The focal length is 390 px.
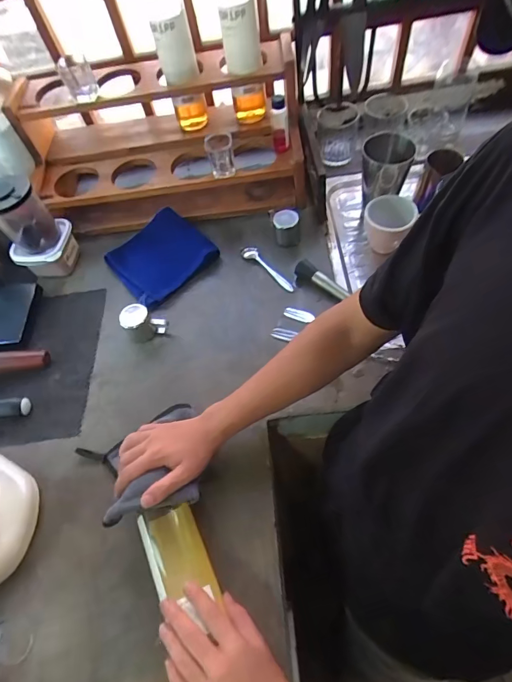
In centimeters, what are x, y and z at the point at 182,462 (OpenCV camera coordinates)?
(-9.1, 14.9, 48.0)

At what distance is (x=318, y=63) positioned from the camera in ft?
2.54

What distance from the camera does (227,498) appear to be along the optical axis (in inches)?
20.86

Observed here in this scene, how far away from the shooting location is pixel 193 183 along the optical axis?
0.73m

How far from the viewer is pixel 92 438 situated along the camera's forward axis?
1.933 ft

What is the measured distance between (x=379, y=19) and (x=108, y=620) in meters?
1.04

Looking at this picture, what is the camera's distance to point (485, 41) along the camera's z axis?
2.501ft

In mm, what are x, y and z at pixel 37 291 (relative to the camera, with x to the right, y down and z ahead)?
(-427, -97, 765)

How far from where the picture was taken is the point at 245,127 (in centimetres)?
76.9

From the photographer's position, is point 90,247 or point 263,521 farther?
point 90,247

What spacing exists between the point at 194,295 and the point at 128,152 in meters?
0.34

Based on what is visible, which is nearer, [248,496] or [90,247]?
[248,496]

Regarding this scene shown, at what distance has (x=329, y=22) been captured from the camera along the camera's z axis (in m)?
0.72

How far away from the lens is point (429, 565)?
302 mm

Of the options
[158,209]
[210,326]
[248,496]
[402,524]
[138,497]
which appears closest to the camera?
[402,524]

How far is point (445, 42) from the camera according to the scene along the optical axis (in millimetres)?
781

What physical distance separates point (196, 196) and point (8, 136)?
0.37m

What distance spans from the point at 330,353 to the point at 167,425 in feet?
0.79

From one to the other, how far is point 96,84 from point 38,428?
0.63 metres

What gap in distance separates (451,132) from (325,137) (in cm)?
27.7

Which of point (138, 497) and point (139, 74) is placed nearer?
point (138, 497)

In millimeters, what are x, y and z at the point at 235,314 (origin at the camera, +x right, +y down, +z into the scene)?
(-37, -48, 693)

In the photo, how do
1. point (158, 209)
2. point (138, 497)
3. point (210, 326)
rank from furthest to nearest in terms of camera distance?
1. point (158, 209)
2. point (210, 326)
3. point (138, 497)
